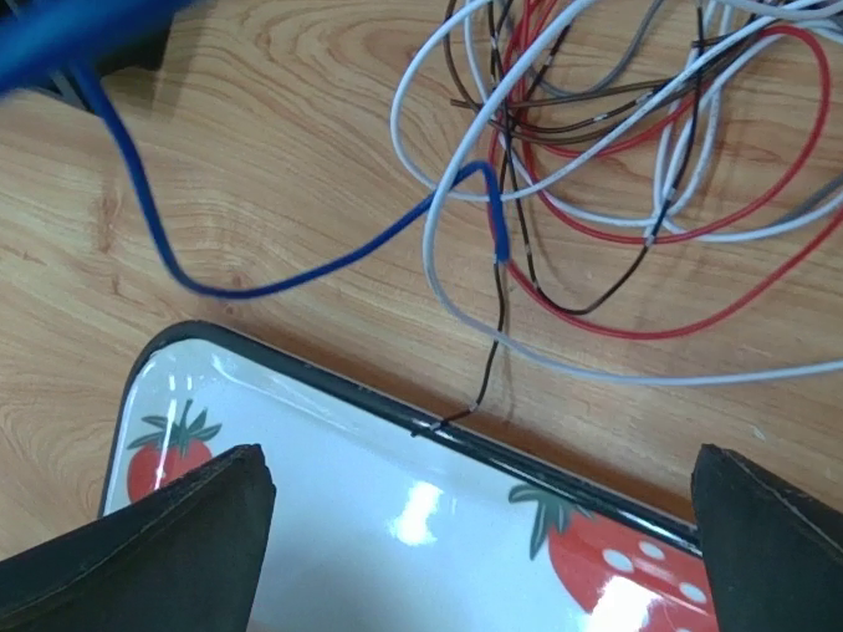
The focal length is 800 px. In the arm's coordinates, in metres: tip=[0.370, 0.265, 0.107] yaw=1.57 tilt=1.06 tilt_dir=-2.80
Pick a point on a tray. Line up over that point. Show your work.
Tray: pixel (484, 594)
Where the gripper would land: (643, 458)
Offset right in the image ≈ -0.053 m
Offset up in the image ≈ -0.042 m
Image right, in the arm's axes = (cos(yaw), sin(yaw)) = (cos(1.57), sin(1.57)) = (0.001, 1.000)
Image up, in the arm's axes = (-sin(yaw), cos(yaw)) = (-1.000, 0.001)
Move = offset right × image right + offset up × image up = -0.053 × (0.001, 1.000) + (-0.042) × (-1.000, 0.001) = (0.042, -0.053) m
Target = tip + move = (0.370, 0.265) + (0.042, -0.053) = (0.412, 0.212) m
Distance to move = √(0.042² + (-0.053)²) = 0.068 m
Lined up already (within 0.02 m)? 0.068 ≥ 0.02, so no
